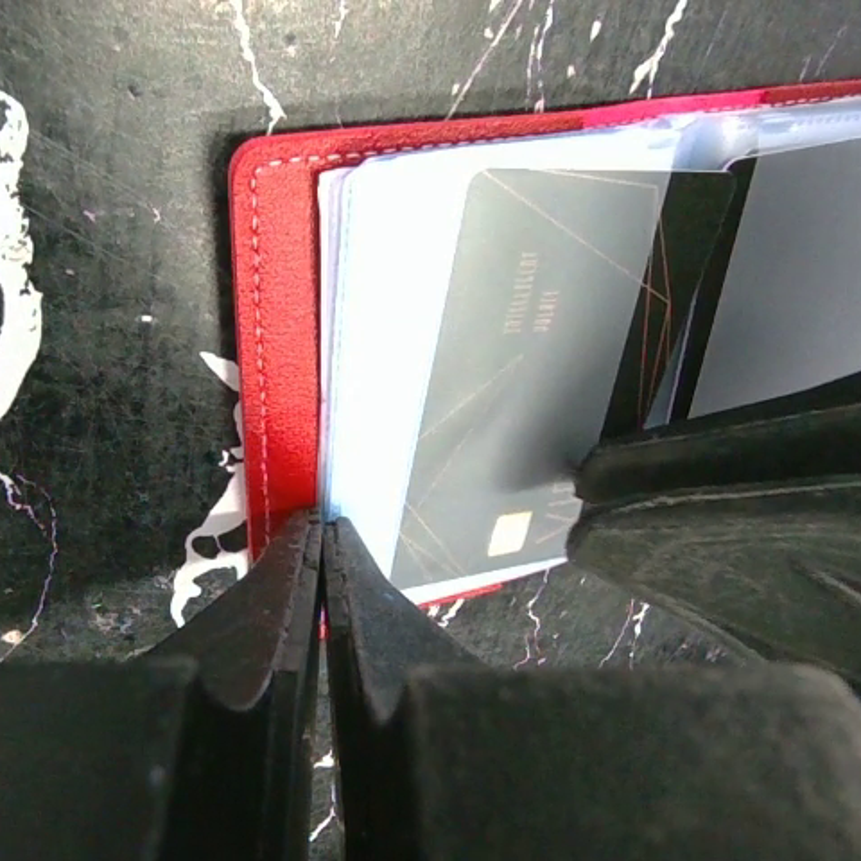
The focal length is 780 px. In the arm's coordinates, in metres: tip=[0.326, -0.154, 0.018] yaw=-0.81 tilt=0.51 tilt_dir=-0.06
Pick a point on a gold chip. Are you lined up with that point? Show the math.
Gold chip: pixel (510, 533)
Going straight down, the gripper lands at: (311, 517)
Offset right in the picture ~ 0.042 m
Offset up in the picture ~ -0.010 m
Picture right, in the arm's axes = (cos(yaw), sin(yaw)) = (cos(-0.81), sin(-0.81)) = (0.689, -0.724)
Picture up, in the arm's axes = (-sin(yaw), cos(yaw)) = (0.724, 0.689)
Move = offset right * picture right + offset up * picture up = 0.042 * (0.689, -0.724) + (-0.010) * (0.724, 0.689) = (0.022, -0.037) m
Goal = tip + move = (0.326, -0.154) + (0.022, -0.037) = (0.348, -0.191) m
Length of the move = sqrt(0.022**2 + (-0.037)**2) = 0.043 m
Lined up (within 0.02 m)? 0.043 >= 0.02, so no
